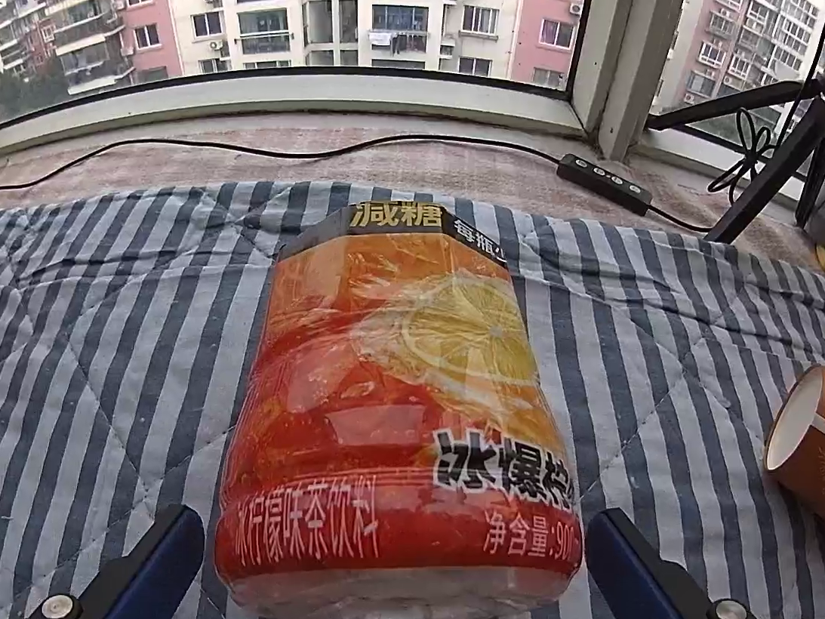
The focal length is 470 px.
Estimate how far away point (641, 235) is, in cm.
23.3
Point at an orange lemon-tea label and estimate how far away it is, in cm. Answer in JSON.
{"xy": [398, 441], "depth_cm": 8.1}
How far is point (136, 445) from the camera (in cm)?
15.9
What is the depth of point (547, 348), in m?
0.190
